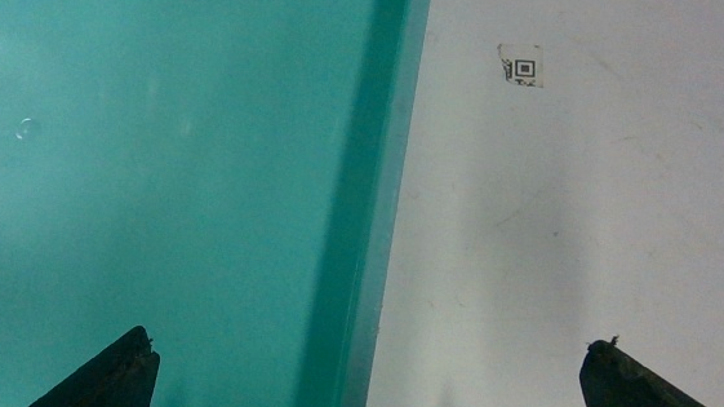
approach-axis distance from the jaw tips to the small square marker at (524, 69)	14.0 cm
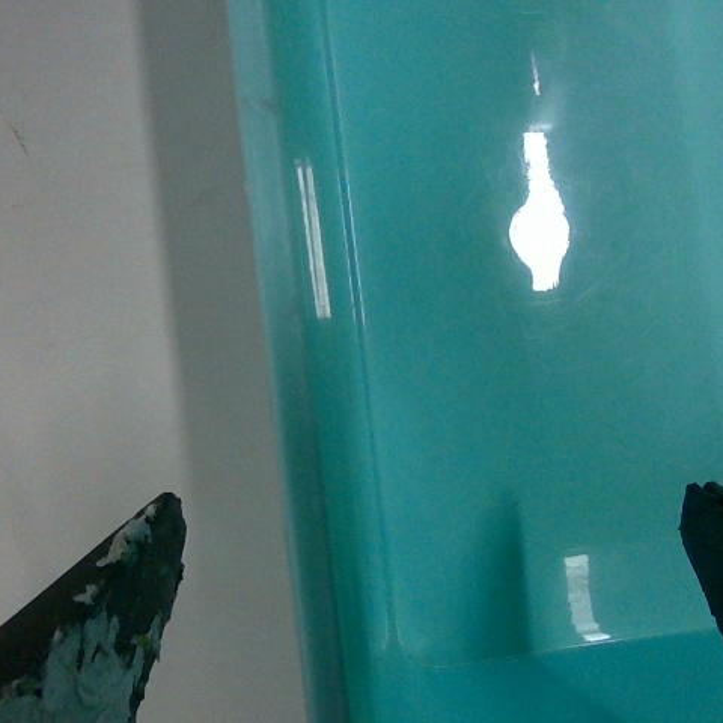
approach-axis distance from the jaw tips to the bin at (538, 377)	6.1 cm
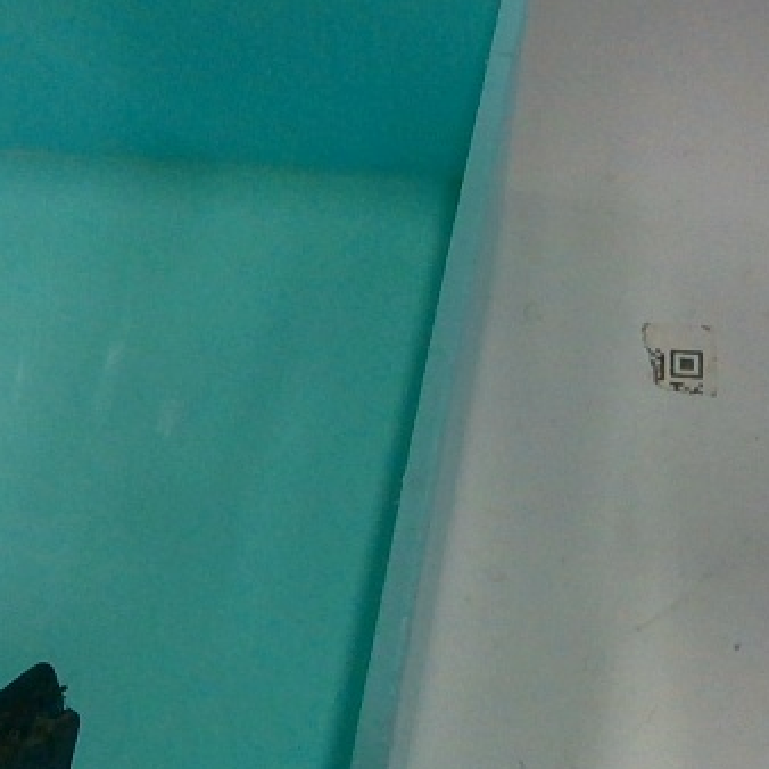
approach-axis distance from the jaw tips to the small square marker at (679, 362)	13.4 cm
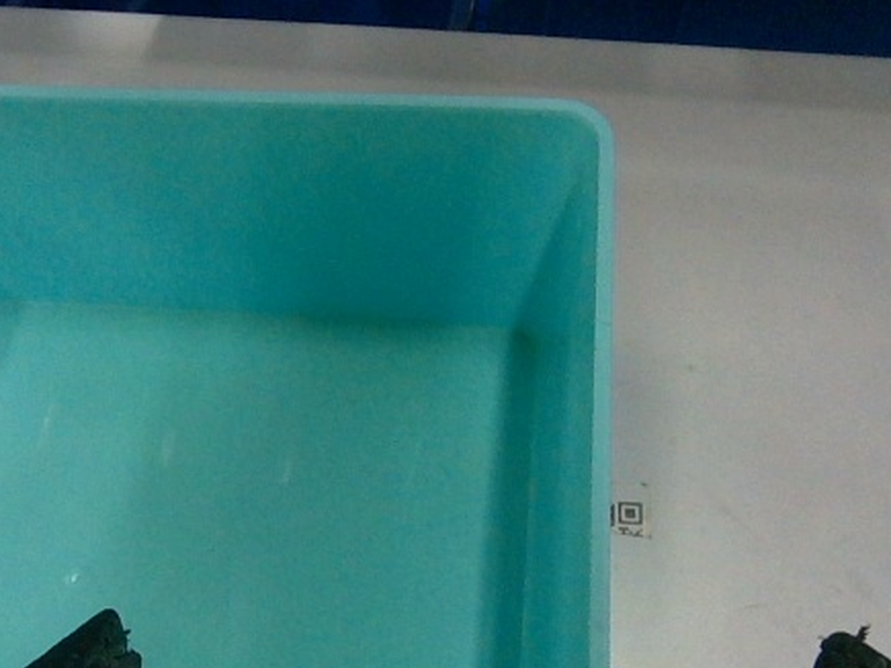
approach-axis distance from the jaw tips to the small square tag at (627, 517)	14.8 cm
